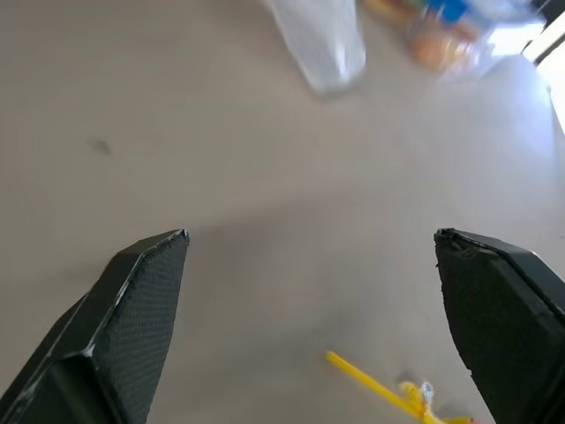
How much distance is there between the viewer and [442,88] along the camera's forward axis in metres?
0.326

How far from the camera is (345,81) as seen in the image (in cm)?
25.7

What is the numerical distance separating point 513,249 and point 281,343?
0.288 feet

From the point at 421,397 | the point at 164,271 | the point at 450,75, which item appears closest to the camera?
the point at 164,271

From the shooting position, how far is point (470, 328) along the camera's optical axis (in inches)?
3.15

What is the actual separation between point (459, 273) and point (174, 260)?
0.073 metres

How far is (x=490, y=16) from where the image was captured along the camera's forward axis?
305 mm

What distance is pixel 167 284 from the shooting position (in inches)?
3.37

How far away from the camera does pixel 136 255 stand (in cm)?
7.6

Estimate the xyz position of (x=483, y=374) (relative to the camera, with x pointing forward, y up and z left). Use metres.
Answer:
(0.075, -0.036, -0.045)

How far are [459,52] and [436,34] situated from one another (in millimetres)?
29

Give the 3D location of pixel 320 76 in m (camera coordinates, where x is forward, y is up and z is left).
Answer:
(0.246, 0.096, -0.031)

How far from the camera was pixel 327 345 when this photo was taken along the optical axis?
0.141m

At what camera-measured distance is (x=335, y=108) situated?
0.779ft

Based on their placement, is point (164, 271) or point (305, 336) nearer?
point (164, 271)

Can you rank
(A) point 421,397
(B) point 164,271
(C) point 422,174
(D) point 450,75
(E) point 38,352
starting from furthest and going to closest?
(D) point 450,75 → (C) point 422,174 → (A) point 421,397 → (B) point 164,271 → (E) point 38,352

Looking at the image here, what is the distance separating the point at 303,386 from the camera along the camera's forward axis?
127 mm

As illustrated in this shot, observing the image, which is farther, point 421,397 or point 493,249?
point 421,397

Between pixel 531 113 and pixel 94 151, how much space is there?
0.443 metres

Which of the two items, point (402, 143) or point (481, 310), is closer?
point (481, 310)

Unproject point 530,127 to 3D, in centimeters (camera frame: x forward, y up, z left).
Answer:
(36.6, 9.0, -26.9)

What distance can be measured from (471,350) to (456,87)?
13.05 inches

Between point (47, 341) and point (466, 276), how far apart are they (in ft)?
0.291
